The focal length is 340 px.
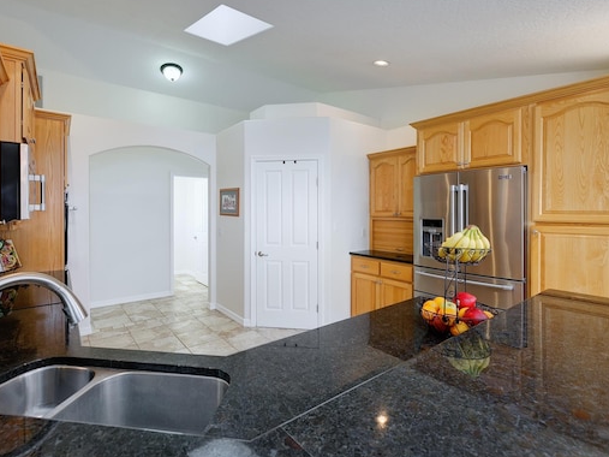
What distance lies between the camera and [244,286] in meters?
4.13

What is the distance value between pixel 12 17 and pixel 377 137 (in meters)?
4.09

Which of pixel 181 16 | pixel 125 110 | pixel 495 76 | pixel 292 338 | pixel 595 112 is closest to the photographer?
pixel 292 338

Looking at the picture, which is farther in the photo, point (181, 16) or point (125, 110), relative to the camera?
point (125, 110)

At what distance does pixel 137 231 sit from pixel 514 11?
511 centimetres

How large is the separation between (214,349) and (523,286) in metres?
2.83

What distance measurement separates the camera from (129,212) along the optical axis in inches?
198

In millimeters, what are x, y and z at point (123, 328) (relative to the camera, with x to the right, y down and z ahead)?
(-2174, 1196, 3989)

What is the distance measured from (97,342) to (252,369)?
330 centimetres

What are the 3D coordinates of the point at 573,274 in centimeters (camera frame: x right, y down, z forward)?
(193, 33, 259)

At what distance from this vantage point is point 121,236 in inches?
197

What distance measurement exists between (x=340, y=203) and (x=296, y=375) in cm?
313

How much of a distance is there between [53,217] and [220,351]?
210 centimetres

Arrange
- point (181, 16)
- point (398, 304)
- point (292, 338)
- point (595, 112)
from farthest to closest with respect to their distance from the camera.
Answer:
point (181, 16) > point (595, 112) > point (398, 304) > point (292, 338)

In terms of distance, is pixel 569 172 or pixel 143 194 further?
pixel 143 194

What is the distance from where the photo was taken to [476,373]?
738 millimetres

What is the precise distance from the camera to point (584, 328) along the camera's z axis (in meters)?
1.09

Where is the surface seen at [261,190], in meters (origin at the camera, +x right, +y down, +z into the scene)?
(-0.52, -0.45, 4.01)

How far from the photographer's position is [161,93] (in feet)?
15.5

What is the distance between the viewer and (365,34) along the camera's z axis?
283 cm

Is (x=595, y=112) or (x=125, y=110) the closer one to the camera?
(x=595, y=112)

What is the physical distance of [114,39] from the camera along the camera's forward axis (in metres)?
3.61

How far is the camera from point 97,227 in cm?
476
